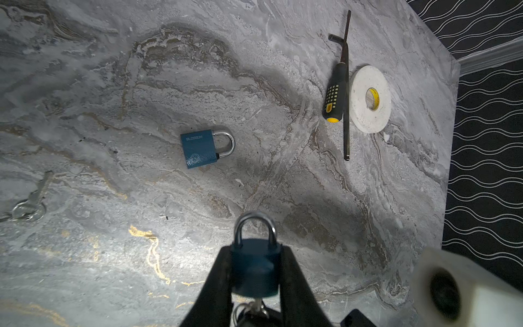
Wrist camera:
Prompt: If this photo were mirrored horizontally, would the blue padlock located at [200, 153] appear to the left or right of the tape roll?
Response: right

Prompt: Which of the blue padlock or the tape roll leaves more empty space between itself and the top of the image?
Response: the blue padlock

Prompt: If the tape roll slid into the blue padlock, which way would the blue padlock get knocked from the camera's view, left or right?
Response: left

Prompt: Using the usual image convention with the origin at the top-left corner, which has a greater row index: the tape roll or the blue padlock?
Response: the blue padlock

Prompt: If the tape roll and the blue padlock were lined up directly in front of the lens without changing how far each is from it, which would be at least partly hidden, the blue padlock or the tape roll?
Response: the tape roll

